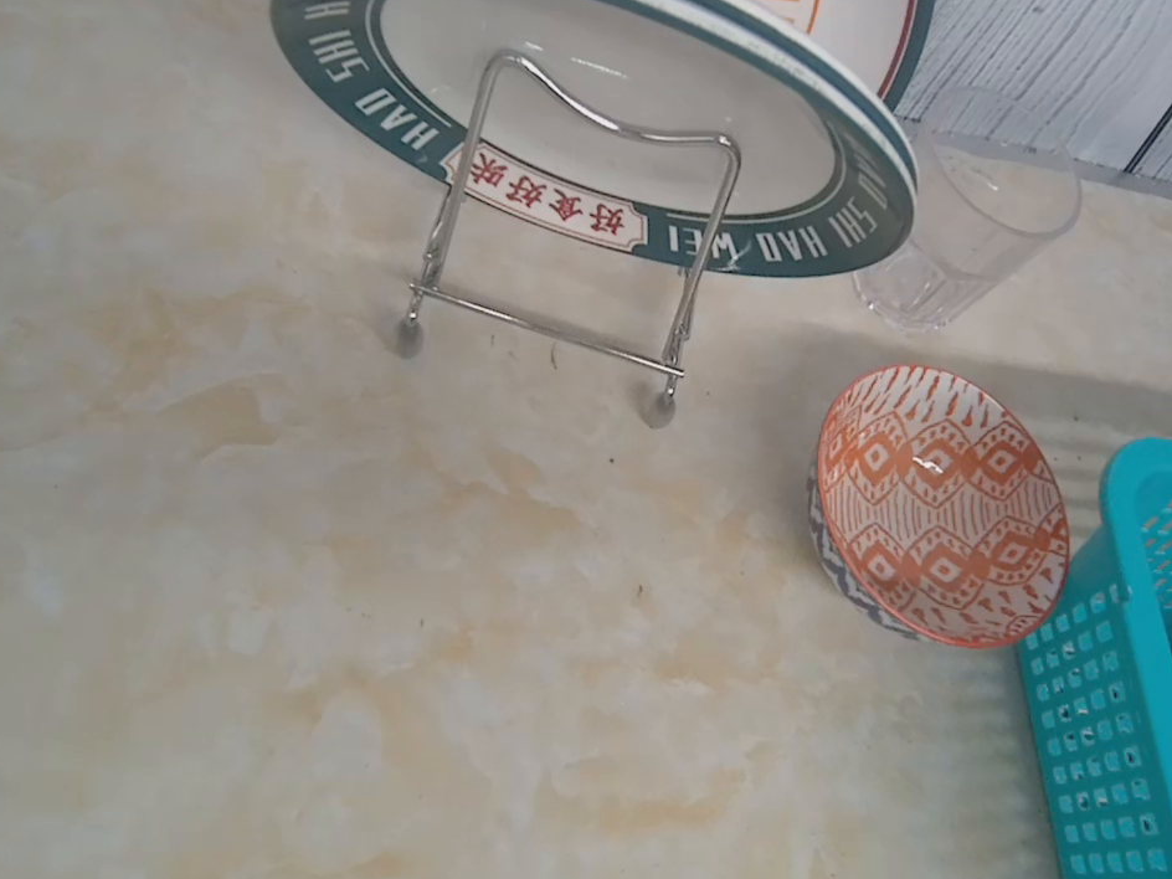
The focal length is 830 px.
- Jaw opening for the orange-patterned bowl at (937, 510) in meters?
= 0.108
- Distance of the orange-patterned bowl at (937, 510) from the lens in meters?
= 0.382
